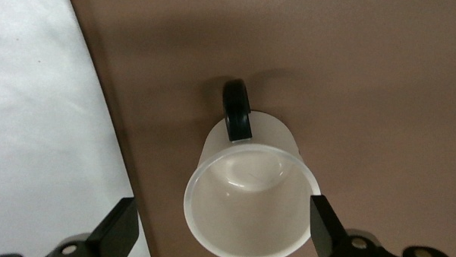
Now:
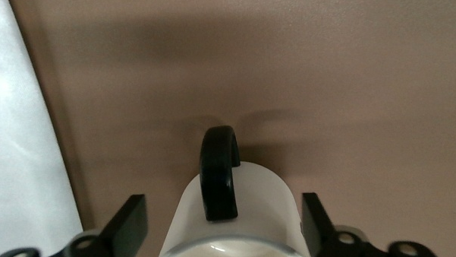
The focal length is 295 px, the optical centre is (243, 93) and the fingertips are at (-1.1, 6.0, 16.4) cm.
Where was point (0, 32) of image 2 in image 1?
[66, 21]
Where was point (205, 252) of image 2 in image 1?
[225, 186]
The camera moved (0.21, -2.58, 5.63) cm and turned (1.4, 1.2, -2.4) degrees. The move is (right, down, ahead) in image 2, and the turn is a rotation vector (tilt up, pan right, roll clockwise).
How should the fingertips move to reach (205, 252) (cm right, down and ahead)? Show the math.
In image 1: (225, 186)
Lens distortion: small
Without the rotation = (225, 186) rotated by (-1.4, -1.2, 2.4) degrees = (215, 193)
Shift in y = 193 - 252 = -59 px
Pixels from centre = 193 - 93 = 100 px
Depth = (focal length · move down - pixels from centre · move ahead) / shift = (295 · (-2.58) - 100 · 5.63) / (-59) = (-761.1 - 563) / (-59) = -1324.1 / (-59) = 22.4 cm
Right of the camera = (x - centre x) · depth / focal length = (205 - 243) · 22.4 / 295 = -2.9 cm
Down from the camera = (y - centre y) · depth / focal length = (252 - 93) · 22.4 / 295 = 12.1 cm
From the fingertips = (right, down, depth) - fingertips = (-2.9, 12.1, 22.4) - (-1.1, 6.0, 16.4) = (-1.8, 6.1, 6.0) cm
Between the fingers? no
